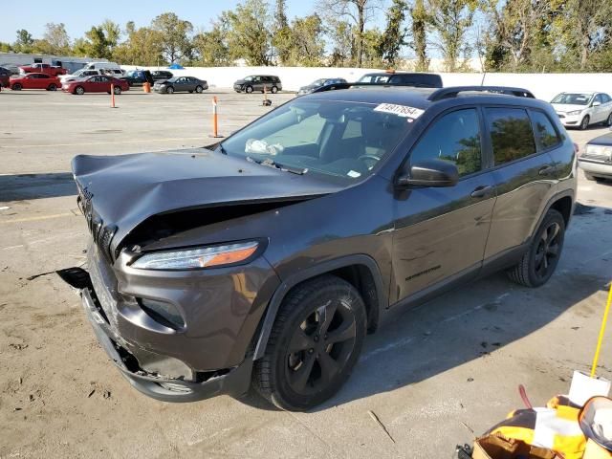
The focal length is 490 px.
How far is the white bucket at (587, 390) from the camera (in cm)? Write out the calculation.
Endpoints: (570, 382), (609, 394)
Actual size ≈ 18.8 cm
Size in the image = sqrt((609 - 570)^2 + (394 - 382)^2) = 41 px
Depth = focal length * actual size / size in the image = 490 * 18.8 / 41 = 224.7 cm
